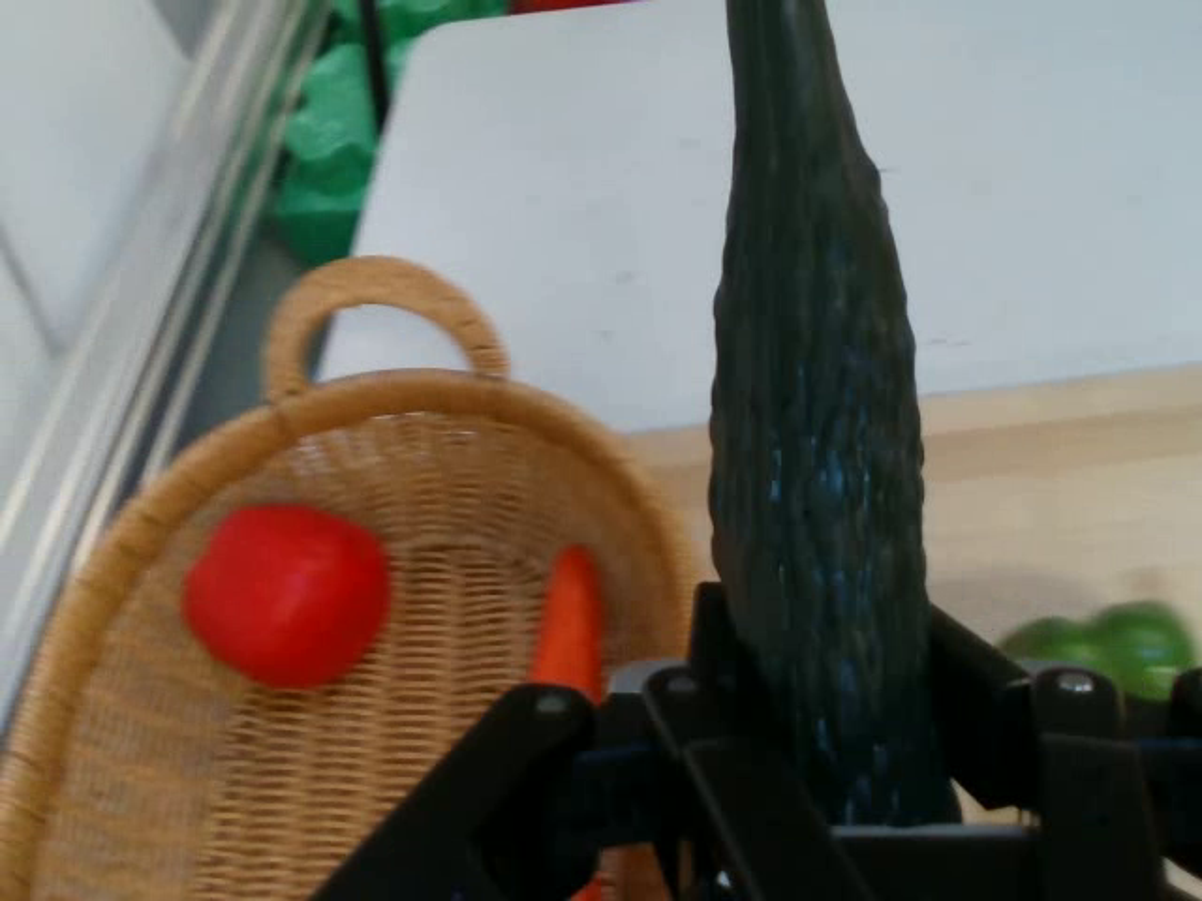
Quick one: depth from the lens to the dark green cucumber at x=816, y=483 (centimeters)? 14.4 cm
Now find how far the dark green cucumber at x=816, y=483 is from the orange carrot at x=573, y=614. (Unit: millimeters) 319 mm
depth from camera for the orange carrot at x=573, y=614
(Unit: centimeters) 45.5 cm
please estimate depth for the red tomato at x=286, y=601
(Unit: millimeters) 444 mm
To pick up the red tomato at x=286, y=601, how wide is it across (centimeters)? 7.6 cm
